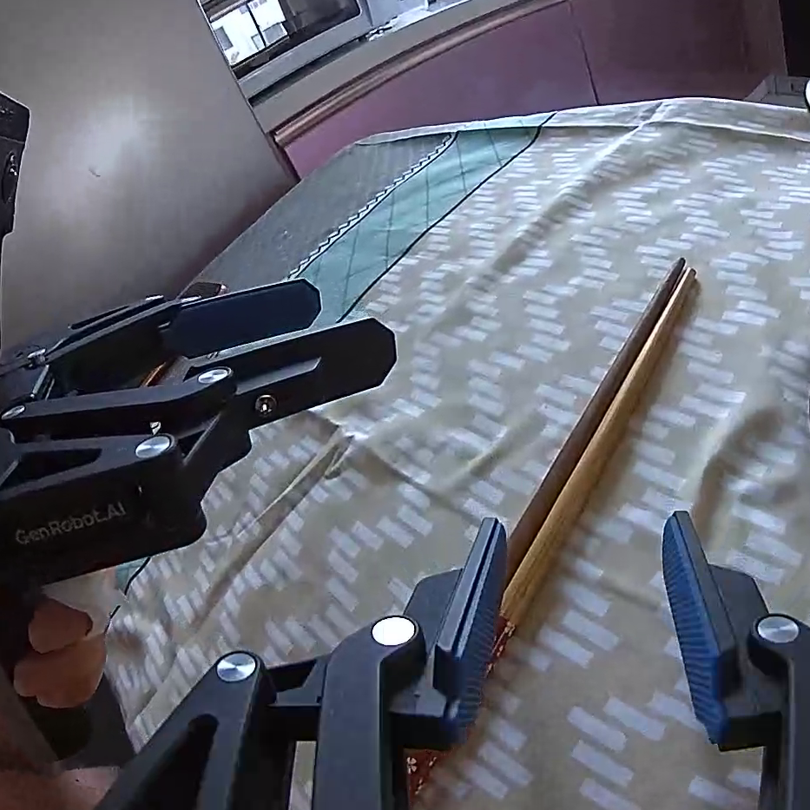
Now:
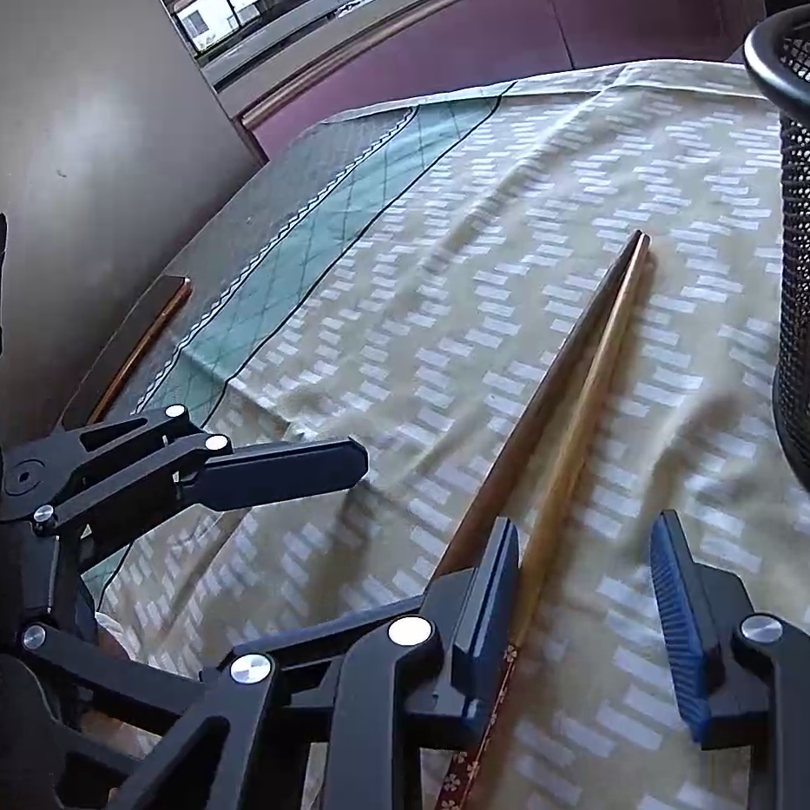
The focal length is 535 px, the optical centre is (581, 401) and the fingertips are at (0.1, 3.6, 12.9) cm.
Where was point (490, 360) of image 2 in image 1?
[541, 373]
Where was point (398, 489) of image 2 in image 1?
[452, 490]
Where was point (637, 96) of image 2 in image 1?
[674, 133]
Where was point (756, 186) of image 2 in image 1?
[789, 220]
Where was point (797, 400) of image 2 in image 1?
out of view
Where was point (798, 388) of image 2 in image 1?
out of view
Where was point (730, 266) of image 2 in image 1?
[767, 293]
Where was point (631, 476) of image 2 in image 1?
[680, 480]
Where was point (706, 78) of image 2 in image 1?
[739, 117]
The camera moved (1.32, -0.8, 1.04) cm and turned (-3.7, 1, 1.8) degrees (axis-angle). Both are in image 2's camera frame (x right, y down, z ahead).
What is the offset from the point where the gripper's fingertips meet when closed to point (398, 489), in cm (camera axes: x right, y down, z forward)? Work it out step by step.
Same point in image 1: (452, 490)
Lens distortion: too large to triangulate
Depth by eye ≈ 15.8 cm
Right of the camera ≈ -5.7 cm
Down from the camera ≈ 2.7 cm
Offset = (right, down, depth) - fingertips = (-5.7, 2.7, 15.8) - (0.1, 3.6, 12.9) = (-5.8, -0.9, 2.9) cm
Between the fingers? no
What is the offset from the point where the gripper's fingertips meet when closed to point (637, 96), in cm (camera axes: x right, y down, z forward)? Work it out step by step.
Same point in image 1: (674, 133)
Lens distortion: too large to triangulate
Depth by eye ≈ 26.3 cm
Right of the camera ≈ 3.1 cm
Down from the camera ≈ -17.1 cm
Offset = (right, down, depth) - fingertips = (3.1, -17.1, 26.3) - (0.1, 3.6, 12.9) = (3.0, -20.7, 13.4) cm
Between the fingers? no
